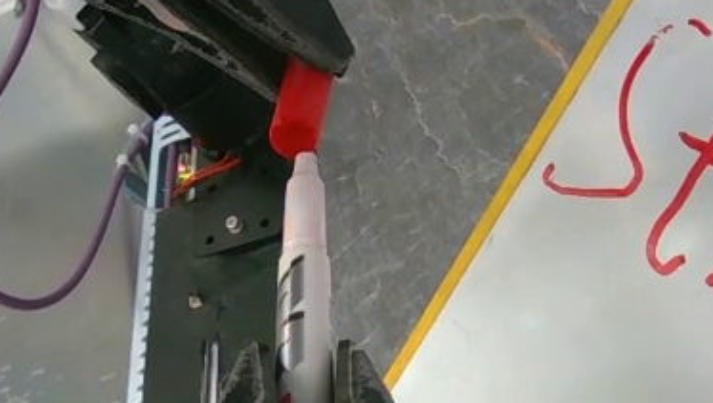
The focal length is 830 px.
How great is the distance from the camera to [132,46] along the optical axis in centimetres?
44.2

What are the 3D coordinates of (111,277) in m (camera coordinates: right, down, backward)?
(-0.166, 0.052, -0.552)

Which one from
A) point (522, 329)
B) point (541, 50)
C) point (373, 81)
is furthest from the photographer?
point (373, 81)

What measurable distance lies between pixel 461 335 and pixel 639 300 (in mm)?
80

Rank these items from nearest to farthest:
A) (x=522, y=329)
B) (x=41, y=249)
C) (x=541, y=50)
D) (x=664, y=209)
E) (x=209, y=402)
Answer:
(x=664, y=209) → (x=522, y=329) → (x=209, y=402) → (x=541, y=50) → (x=41, y=249)

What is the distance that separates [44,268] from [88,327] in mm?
79

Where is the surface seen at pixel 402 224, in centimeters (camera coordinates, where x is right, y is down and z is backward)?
(2.6, 1.4, -47.1)

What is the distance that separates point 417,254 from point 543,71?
12.9 cm

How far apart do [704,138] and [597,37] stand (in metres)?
0.048

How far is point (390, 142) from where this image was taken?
50.6 cm

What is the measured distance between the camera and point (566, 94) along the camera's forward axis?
25.8 centimetres

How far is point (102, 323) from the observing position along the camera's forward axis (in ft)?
1.752

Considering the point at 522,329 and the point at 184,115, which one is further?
the point at 184,115

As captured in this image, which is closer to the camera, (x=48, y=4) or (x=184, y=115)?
(x=184, y=115)

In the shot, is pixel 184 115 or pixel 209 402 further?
pixel 184 115

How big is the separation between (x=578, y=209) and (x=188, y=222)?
33.7cm

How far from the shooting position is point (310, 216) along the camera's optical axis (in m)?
0.162

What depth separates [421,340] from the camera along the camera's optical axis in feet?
1.047

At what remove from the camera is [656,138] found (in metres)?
0.230

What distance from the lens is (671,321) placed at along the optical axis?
0.732ft

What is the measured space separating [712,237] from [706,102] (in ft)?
0.114

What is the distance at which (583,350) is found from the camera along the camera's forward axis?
249mm

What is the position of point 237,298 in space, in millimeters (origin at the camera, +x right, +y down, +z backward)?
(-71, 59, -490)
